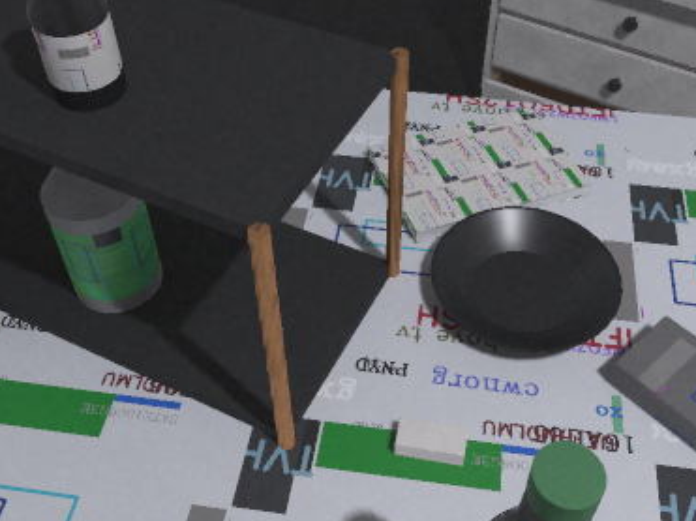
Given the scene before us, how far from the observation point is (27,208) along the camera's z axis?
0.76 meters

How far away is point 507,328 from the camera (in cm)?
67.3

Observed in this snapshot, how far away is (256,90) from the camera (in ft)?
1.73

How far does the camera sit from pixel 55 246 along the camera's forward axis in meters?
0.73

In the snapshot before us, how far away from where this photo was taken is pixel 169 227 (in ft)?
2.43

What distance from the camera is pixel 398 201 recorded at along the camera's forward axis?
64.7 centimetres

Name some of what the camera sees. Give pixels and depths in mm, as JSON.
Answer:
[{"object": "bottle", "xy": [74, 30], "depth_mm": 473}, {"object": "plate", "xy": [526, 280], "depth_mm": 705}, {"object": "book", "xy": [479, 171], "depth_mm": 777}]

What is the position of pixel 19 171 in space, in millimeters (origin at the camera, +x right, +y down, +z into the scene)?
(-301, -82, 789)

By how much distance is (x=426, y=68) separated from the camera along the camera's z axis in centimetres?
200.1

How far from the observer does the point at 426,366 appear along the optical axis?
65.6 centimetres

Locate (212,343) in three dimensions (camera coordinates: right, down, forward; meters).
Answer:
(-0.103, 0.063, 0.659)
